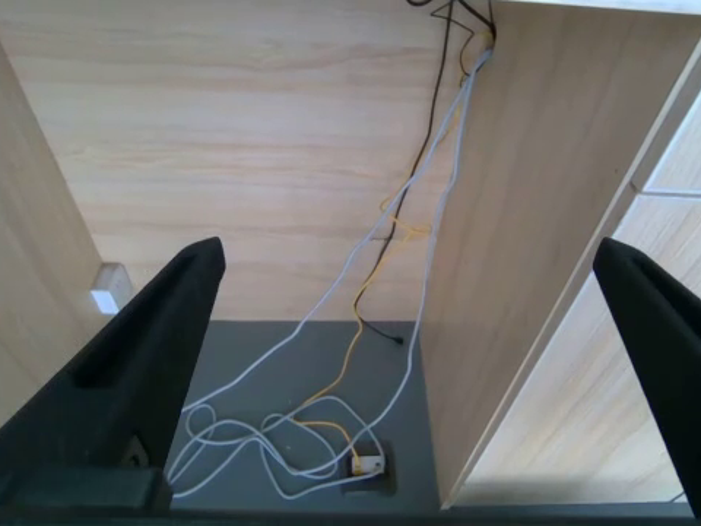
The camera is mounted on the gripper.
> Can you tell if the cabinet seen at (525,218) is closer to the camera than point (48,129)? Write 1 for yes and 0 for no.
1
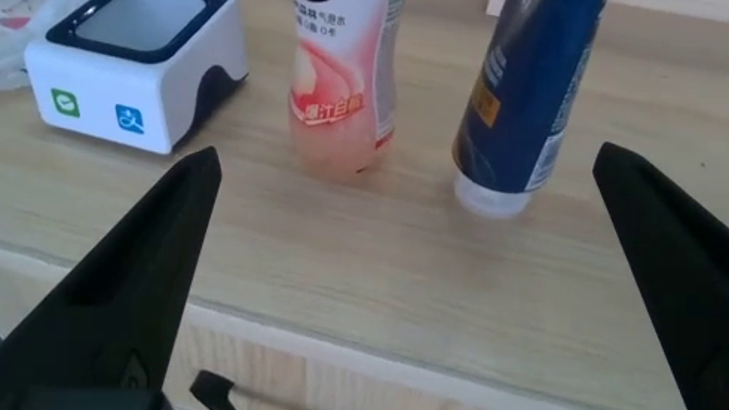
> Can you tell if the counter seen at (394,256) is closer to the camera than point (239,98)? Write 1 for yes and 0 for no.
1
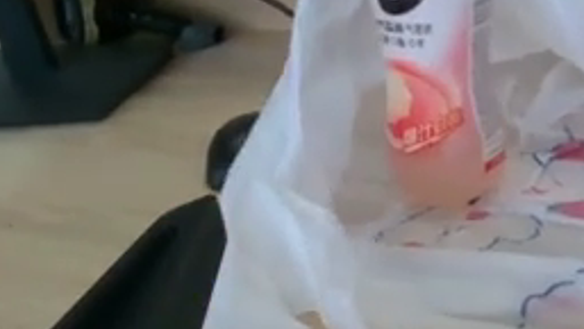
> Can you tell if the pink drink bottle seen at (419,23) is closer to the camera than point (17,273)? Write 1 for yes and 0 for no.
1
